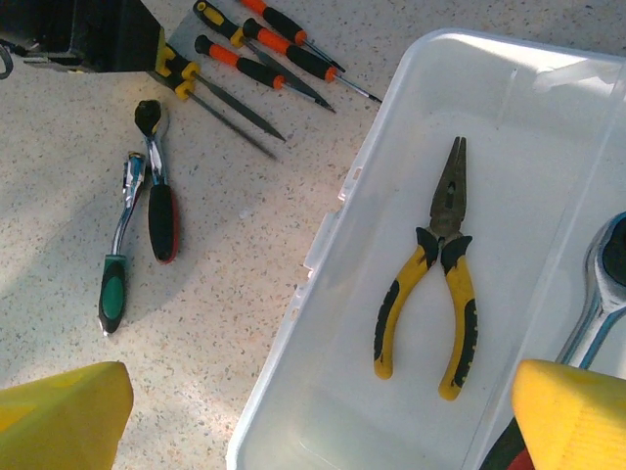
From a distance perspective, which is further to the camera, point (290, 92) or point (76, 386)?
point (290, 92)

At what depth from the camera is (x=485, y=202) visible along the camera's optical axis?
9.65 inches

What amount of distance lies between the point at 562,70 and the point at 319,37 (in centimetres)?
19.0

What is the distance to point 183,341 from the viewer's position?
0.291m

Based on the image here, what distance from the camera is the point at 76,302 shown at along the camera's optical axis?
0.329m

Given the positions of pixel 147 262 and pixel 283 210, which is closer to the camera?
pixel 283 210

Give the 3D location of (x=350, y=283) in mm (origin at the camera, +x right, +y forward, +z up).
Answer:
(24, 258, -30)

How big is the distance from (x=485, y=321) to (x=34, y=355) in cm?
36.5

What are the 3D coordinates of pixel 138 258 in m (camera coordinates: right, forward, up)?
(-0.147, 0.319, -0.016)

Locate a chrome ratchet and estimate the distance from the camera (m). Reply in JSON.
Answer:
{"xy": [599, 295], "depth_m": 0.145}

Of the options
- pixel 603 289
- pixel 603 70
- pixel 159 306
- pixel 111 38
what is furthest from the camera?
pixel 159 306

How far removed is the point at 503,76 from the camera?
0.690ft

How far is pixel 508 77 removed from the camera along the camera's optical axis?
209mm

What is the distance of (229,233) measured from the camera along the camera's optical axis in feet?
0.979

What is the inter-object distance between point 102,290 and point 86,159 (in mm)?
140

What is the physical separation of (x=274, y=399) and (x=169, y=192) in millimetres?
189

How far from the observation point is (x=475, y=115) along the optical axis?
256mm

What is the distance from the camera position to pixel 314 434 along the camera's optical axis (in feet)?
0.810
